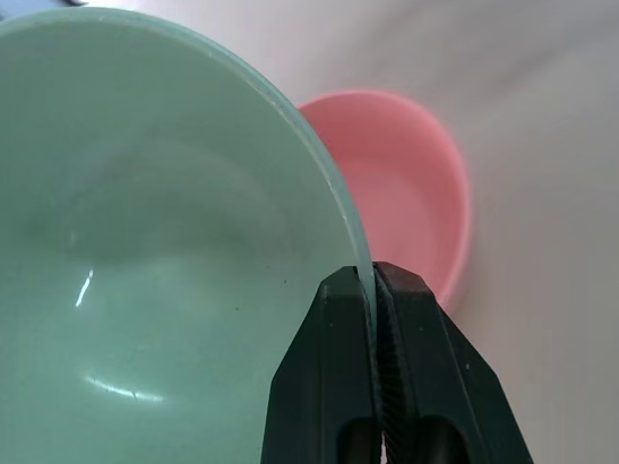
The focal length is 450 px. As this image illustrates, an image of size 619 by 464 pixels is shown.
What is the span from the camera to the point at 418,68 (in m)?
0.246

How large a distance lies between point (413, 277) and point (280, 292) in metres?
0.053

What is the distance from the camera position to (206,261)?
0.444ft

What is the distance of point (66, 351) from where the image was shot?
140 mm

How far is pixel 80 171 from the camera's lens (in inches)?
5.08

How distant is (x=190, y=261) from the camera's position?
0.137 m

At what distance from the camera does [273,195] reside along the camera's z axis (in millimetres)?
115

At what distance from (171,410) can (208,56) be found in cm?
10.5

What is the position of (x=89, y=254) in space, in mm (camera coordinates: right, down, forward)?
(-68, 7, 141)

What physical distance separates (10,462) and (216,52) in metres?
0.130

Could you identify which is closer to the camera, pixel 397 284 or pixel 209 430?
pixel 397 284

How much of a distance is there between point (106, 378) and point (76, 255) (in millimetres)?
40

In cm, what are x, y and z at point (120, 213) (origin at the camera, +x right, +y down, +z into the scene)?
(-5.6, -0.6, 13.6)

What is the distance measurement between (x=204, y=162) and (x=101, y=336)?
67 mm

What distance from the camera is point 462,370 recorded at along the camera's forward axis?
0.063 m

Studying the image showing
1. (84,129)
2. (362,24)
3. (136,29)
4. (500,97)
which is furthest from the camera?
(362,24)

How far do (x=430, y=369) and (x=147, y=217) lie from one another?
101 millimetres

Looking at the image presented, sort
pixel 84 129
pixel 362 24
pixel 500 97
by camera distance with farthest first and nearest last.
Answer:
pixel 362 24
pixel 500 97
pixel 84 129

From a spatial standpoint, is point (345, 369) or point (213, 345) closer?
point (345, 369)

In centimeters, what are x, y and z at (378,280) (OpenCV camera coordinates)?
(1.3, 0.9, 8.2)

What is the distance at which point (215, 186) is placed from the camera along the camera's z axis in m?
0.124

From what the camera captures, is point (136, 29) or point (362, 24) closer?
point (136, 29)

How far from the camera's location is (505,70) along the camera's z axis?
216mm
